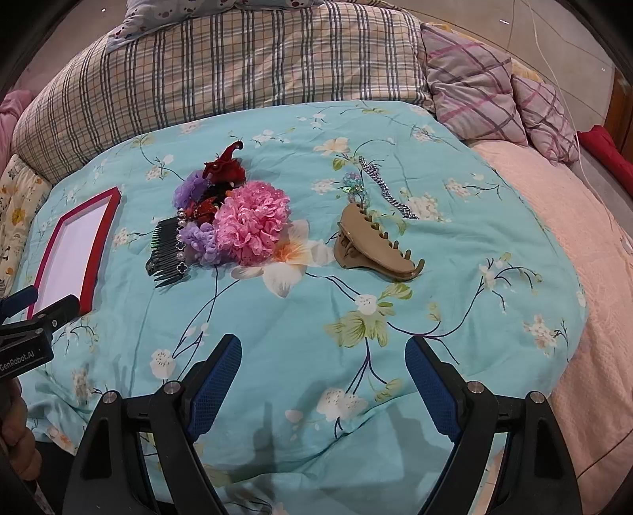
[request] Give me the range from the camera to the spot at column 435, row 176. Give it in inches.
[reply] 13.3 inches or so.
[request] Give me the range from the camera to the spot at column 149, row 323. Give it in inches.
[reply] 8.3 inches or so.
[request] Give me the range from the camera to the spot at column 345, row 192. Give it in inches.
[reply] 12.5 inches or so.
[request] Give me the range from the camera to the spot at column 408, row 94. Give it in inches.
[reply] 19.7 inches or so.
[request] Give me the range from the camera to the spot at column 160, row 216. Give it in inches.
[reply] 13.7 inches or so.
